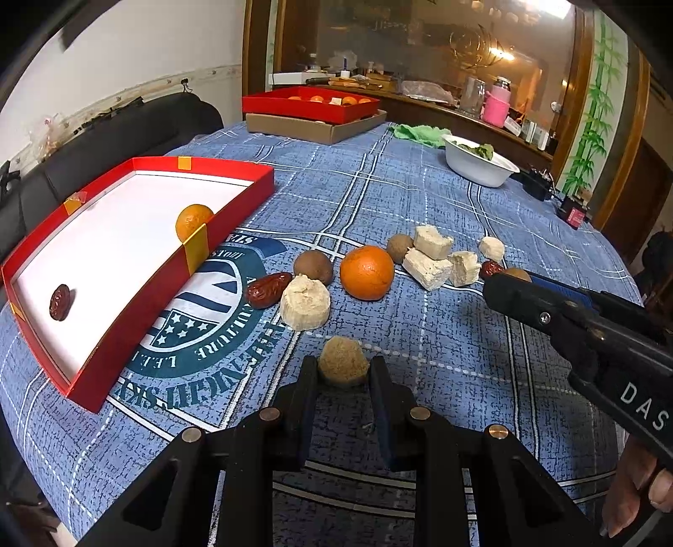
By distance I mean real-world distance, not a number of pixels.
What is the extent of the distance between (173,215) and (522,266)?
349mm

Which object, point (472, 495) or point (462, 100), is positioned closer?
point (472, 495)

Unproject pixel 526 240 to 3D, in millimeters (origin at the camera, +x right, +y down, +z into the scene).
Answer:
(234, -73, 254)

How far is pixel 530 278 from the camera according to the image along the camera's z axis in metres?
0.112

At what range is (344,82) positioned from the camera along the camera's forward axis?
0.731 meters

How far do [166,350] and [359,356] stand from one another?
0.363ft

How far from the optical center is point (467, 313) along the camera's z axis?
0.166 metres

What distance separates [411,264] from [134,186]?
0.352 m

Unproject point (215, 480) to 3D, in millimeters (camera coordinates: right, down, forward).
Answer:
(-40, 58, 61)

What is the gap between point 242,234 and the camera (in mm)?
201

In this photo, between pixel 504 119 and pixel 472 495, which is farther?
pixel 504 119

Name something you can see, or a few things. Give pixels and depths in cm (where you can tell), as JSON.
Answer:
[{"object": "date", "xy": [60, 302]}, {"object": "red tray", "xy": [139, 290], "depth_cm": 11.6}, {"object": "rough tan ball", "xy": [343, 364], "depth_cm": 11.5}]

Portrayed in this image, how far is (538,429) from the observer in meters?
0.108

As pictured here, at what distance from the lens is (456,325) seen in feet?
0.518

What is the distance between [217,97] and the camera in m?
1.044

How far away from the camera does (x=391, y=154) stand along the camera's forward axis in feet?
1.243

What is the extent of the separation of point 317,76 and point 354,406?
118.8cm

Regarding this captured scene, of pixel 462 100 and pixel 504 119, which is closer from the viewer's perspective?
pixel 504 119
